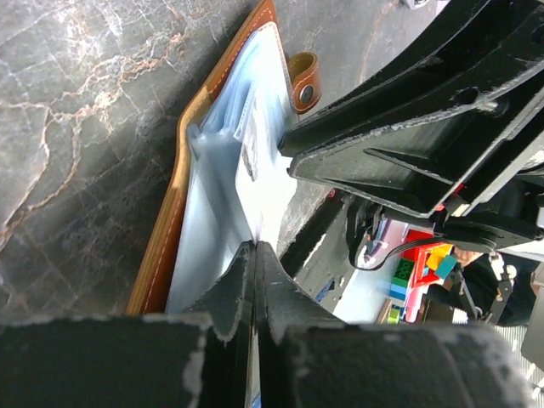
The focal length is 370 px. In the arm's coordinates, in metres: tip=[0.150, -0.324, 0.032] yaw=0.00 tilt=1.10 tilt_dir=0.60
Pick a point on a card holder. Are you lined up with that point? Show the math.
Card holder: at (150, 289)
Where the gripper would land, going straight down: (205, 236)
Error right in the image ≈ -0.046 m
Error up in the image ≈ 0.004 m
Image right, in the arm's axes = (cos(yaw), sin(yaw)) = (cos(0.00), sin(0.00)) = (1.000, 0.000)
Image up, in the arm's axes = (-sin(yaw), cos(yaw)) = (0.000, 1.000)
Move = error right * image right + error up * image up = -0.046 * (1.000, 0.000) + 0.004 * (0.000, 1.000) = (-0.046, 0.004) m
Target = tip + move = (0.150, -0.324) + (-0.046, 0.004) = (0.104, -0.320) m
Distance to move = sqrt((-0.046)^2 + 0.004^2) = 0.046 m
Lined up (within 0.02 m)? 0.046 >= 0.02, so no
